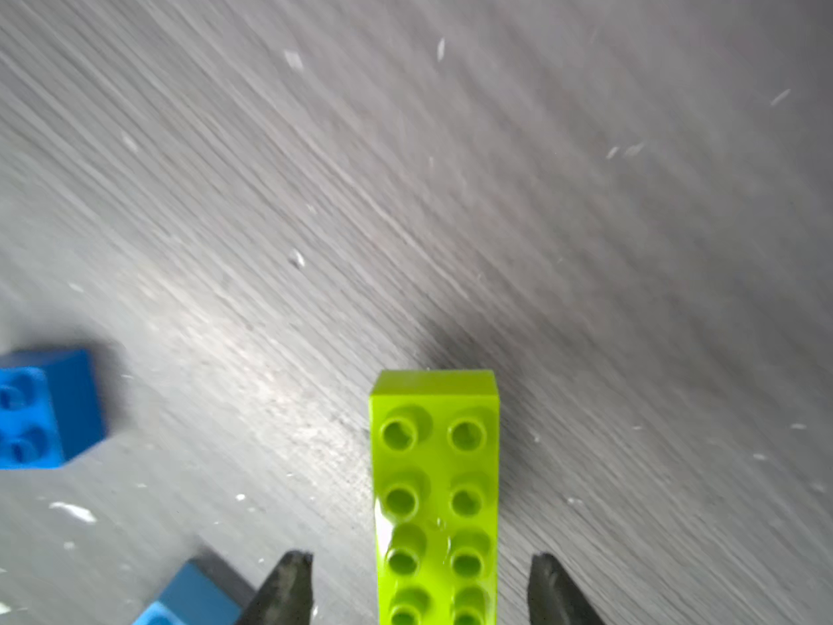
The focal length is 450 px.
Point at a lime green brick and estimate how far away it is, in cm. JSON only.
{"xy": [434, 505], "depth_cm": 10.8}
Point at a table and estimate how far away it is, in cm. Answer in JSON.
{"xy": [715, 265], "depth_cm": 13.2}
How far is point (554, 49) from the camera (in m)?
0.125
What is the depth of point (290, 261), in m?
0.141
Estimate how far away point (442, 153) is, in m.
0.132
